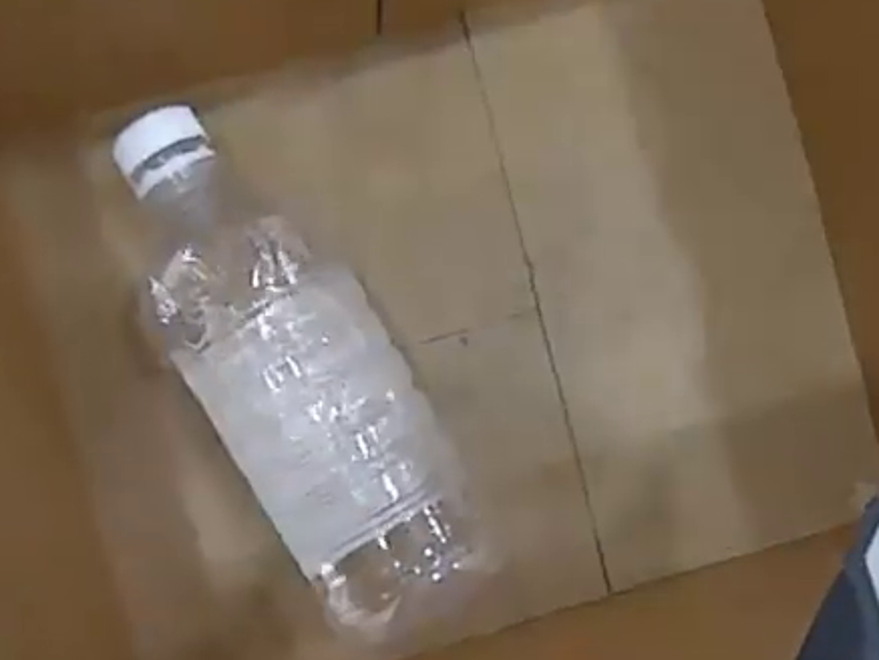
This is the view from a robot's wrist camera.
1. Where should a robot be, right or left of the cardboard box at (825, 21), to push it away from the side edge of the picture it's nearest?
right
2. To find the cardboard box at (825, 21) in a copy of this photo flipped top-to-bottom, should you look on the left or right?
right
